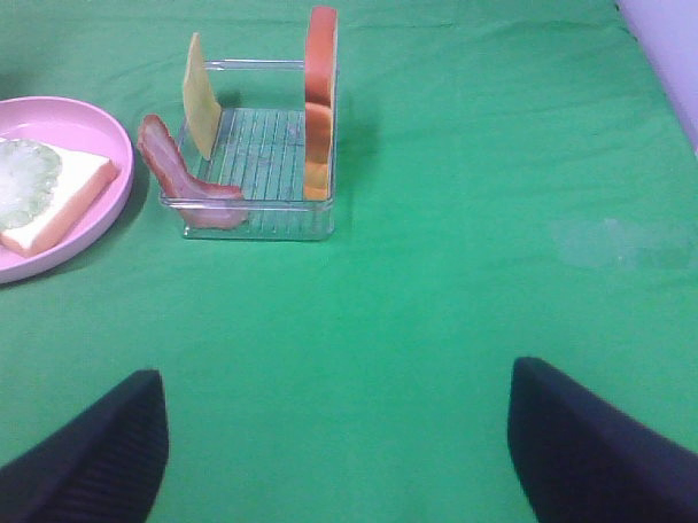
Q1. Q: lateral offset of the bacon strip at [155, 143] from the end effector's fingertips. Report lengths in centimeters.
A1. Close to 12.4 centimeters to the left.

Q2. Determine if the end effector, advanced 20 centimeters along its pointing direction, would still be short of the bacon strip at [155, 143]. Answer yes or no.
A2. Yes

